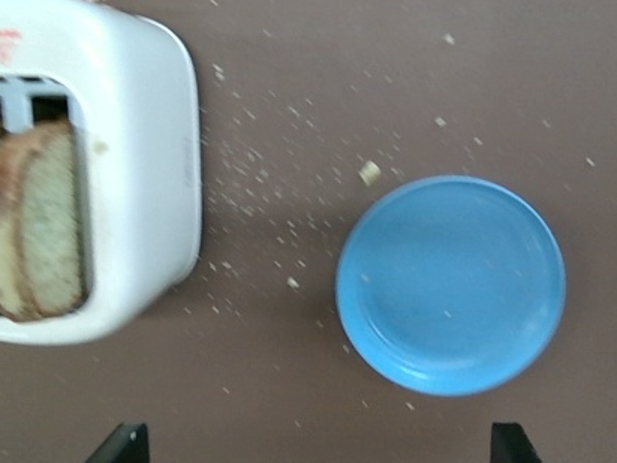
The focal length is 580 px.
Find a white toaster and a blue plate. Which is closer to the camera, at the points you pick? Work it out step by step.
White toaster: at (15, 59), depth ≈ 33.8 cm
Blue plate: at (451, 276), depth ≈ 52.3 cm
Compare the depths: 33.8 < 52.3
Closer to the camera: white toaster
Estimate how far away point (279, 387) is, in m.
0.552
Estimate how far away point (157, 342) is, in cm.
54.4
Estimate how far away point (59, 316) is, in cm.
37.0
